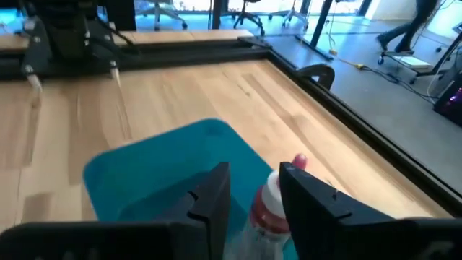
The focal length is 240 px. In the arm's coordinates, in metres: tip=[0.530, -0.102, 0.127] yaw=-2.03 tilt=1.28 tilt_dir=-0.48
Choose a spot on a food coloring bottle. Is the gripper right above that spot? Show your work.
Food coloring bottle: at (271, 206)
Going straight down, the gripper lands: below the picture
Gap right in the picture: about 0.014 m
Gap up in the picture: about 0.008 m
Picture right, in the arm's axes = (cos(yaw), sin(yaw)) = (cos(-2.03), sin(-2.03)) = (-0.443, -0.896)
Picture up, in the arm's axes = (-sin(yaw), cos(yaw)) = (0.896, -0.443)
Move = gap right * picture right + gap up * picture up = 0.014 * (-0.443, -0.896) + 0.008 * (0.896, -0.443) = (0.001, -0.016) m
New position = tip + move = (0.530, -0.102) + (0.001, -0.016) = (0.531, -0.118) m
Length of the move = sqrt(0.001^2 + (-0.016)^2) = 0.016 m
Lined up (within 0.02 m)? 0.016 < 0.02, so yes
